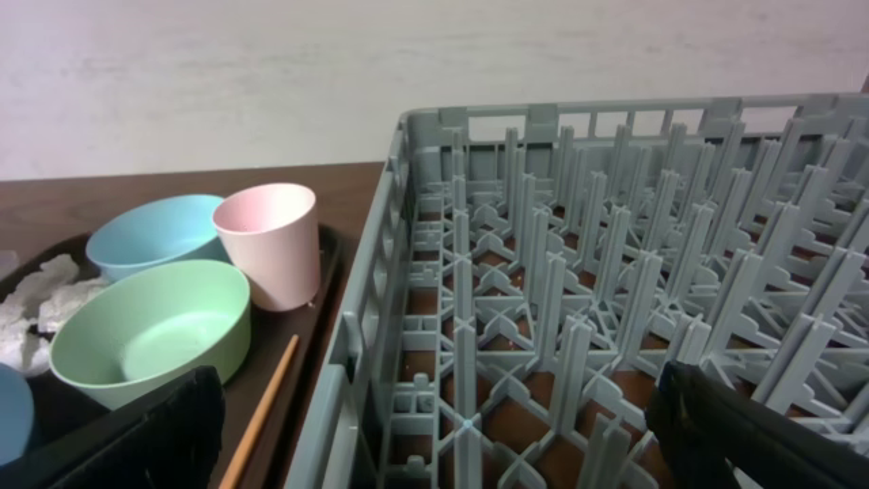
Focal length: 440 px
What left/right and up/down correction puts the chopstick dead ahead of the jaws? A rough figure will do. Don't use digits. Answer: one hundred five millimetres left / one hundred thirty-seven millimetres down
Is the brown serving tray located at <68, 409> rightward of where the gripper currently is? (yes/no) Answer: no
How far must the arm move sideways so the gripper is aligned with the mint green bowl located at <164, 325>? A rough figure will do. Don't use digits. Answer: two hundred five millimetres left
How much more forward travel do the fingers need to be level with the brown serving tray? A rough figure will do. Don't use digits. Answer: one hundred forty-one millimetres
Is the pink cup sitting left or right of the fingertips? Answer: left
